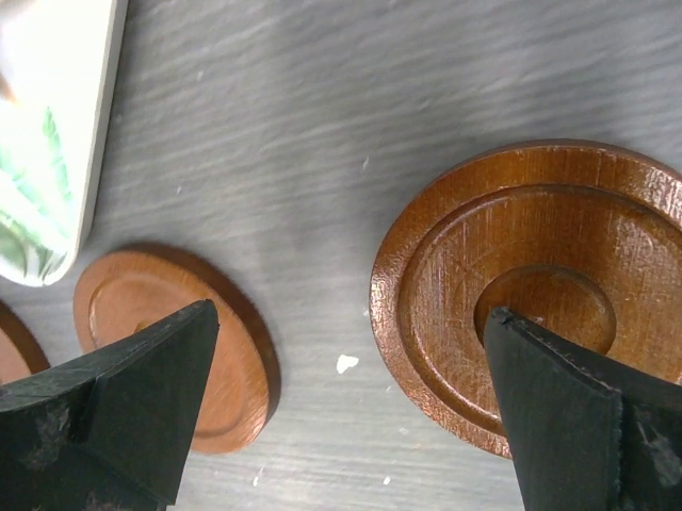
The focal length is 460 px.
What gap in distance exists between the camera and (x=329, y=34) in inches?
5.42

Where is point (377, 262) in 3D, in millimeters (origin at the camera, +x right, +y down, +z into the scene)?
(12, 2, 149)

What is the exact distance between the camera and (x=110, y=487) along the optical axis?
8.8 centimetres

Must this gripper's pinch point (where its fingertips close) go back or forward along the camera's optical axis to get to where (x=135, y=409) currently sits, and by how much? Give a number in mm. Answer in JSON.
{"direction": "back", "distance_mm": 51}

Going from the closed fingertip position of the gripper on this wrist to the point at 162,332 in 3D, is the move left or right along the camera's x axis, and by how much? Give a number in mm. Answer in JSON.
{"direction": "left", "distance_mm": 47}

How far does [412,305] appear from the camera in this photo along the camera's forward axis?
0.152 m

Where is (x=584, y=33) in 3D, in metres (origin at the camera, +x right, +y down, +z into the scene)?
(0.061, -0.056, 0.112)

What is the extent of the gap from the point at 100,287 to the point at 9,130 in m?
0.077

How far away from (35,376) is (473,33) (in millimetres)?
130

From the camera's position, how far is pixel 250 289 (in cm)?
19.0

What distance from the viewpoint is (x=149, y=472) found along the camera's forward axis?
0.104 meters

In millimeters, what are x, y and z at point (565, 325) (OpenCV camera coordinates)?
(68, 21, 135)

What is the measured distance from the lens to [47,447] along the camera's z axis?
7.1 cm

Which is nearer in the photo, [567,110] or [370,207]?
[567,110]

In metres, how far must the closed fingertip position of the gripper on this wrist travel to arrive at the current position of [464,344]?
0.039

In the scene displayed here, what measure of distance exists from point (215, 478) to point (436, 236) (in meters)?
0.201

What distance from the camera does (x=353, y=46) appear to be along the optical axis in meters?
0.136

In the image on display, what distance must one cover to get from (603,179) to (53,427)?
129 millimetres

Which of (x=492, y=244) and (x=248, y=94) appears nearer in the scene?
(x=492, y=244)

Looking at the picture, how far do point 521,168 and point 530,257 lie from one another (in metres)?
0.026

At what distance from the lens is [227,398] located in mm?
210

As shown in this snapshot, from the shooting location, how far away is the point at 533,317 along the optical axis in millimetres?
138

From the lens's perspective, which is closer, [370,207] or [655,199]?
[655,199]

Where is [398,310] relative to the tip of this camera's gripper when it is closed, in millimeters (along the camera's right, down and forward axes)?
(17, -2, 4)

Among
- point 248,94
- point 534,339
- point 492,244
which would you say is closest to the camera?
point 534,339

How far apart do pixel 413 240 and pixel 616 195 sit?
0.056 m

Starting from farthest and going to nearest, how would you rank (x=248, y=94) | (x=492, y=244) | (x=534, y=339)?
(x=248, y=94) > (x=492, y=244) > (x=534, y=339)
